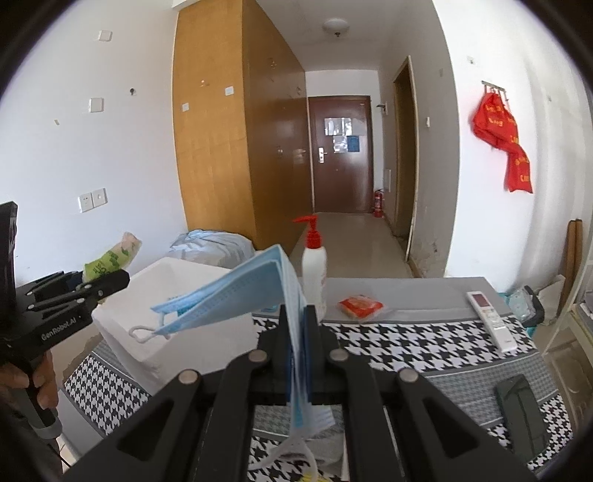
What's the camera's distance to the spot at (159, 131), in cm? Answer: Approx. 115.7 centimetres
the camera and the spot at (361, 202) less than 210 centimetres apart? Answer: No
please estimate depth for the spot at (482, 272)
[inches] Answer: Approx. 45.6 inches
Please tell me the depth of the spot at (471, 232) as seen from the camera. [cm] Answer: Approx. 108.2 centimetres
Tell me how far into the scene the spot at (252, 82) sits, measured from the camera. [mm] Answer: Approx. 1209 millimetres
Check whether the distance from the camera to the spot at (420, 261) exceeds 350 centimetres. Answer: No
